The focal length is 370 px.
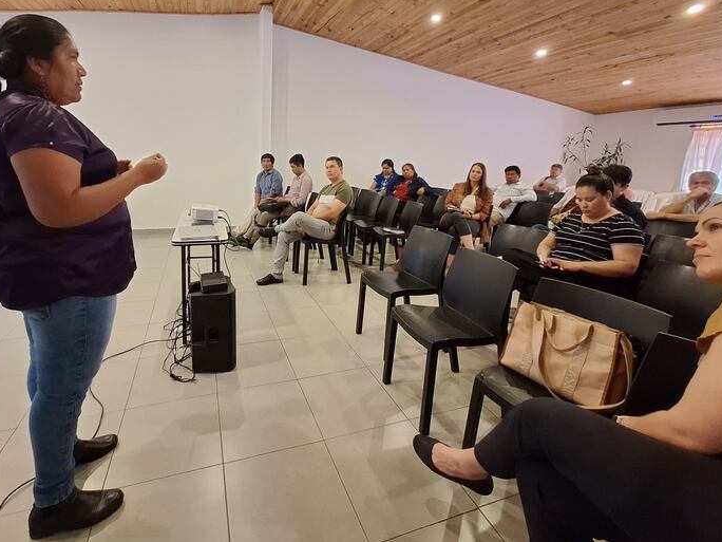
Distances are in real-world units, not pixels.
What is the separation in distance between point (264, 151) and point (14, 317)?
3835 millimetres

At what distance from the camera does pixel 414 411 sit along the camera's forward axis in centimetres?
179

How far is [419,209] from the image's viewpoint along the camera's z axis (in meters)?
3.72

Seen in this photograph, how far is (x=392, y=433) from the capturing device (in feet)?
5.37

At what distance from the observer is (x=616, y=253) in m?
1.92

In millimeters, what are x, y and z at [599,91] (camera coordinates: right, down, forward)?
(4283, -3240, 6906)

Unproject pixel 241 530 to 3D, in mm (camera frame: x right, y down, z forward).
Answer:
(-381, 823, 1166)

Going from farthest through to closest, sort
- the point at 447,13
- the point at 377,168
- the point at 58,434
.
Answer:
the point at 377,168 > the point at 447,13 > the point at 58,434

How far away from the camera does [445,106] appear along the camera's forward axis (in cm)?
695

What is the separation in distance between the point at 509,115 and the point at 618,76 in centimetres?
191

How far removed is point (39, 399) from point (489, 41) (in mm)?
5987

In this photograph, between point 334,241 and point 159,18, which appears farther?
point 159,18

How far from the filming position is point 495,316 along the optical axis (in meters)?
1.63

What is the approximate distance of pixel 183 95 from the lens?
5.23 meters

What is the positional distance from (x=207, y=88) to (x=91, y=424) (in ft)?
16.8

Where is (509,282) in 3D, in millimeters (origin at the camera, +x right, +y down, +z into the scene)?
(619, 49, 1591)

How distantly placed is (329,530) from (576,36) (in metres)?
5.68

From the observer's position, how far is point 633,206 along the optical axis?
9.30ft

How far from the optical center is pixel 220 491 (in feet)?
4.25

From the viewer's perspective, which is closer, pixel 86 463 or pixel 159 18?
pixel 86 463

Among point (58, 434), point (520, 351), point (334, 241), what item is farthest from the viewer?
point (334, 241)

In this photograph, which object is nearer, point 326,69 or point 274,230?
point 274,230

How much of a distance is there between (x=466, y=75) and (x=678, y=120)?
4271 millimetres
